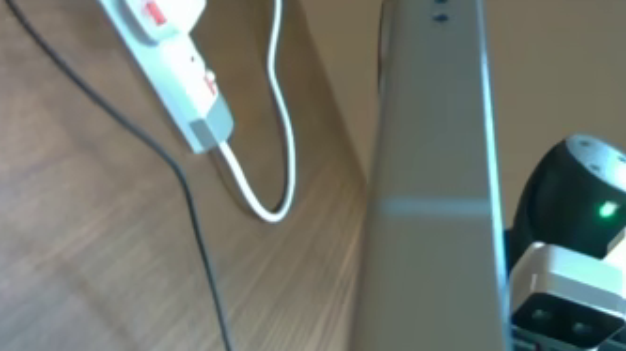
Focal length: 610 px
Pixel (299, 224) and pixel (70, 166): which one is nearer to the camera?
pixel (70, 166)
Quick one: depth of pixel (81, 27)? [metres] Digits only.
0.450
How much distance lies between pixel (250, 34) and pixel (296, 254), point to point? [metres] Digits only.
0.257
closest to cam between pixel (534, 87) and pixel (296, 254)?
pixel (296, 254)
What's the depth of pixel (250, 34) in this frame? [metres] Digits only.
0.721
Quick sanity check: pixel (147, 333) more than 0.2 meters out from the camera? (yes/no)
yes
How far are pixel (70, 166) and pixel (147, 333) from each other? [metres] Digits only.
0.117
